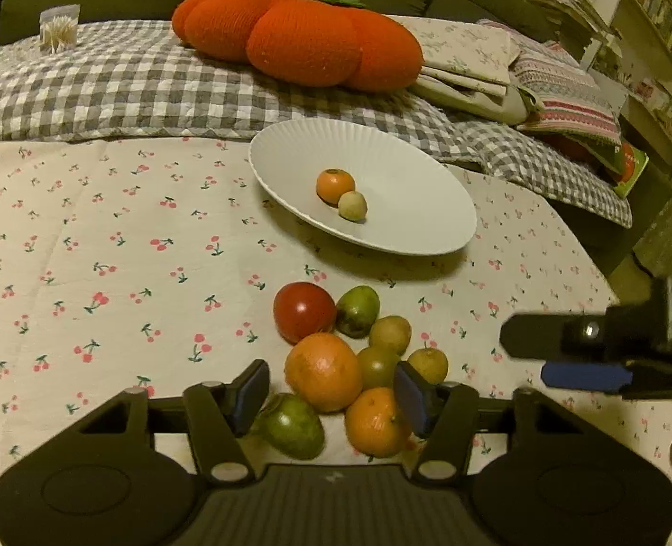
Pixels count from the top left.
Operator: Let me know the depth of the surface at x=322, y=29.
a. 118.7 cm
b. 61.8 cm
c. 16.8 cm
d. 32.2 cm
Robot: d.
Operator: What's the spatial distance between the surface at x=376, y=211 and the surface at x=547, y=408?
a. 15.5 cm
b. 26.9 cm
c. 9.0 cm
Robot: b.
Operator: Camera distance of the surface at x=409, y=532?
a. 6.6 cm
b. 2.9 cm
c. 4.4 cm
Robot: c.
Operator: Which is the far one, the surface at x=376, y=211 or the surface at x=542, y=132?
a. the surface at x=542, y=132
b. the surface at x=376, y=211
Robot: a.
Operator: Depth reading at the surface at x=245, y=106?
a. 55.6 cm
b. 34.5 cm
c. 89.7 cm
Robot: b.
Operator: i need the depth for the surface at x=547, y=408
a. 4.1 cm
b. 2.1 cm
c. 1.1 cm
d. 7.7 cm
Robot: d.
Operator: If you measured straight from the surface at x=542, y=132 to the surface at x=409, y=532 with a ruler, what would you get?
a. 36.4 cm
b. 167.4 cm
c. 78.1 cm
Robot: c.
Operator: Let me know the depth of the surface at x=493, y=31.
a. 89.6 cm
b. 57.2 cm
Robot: b.
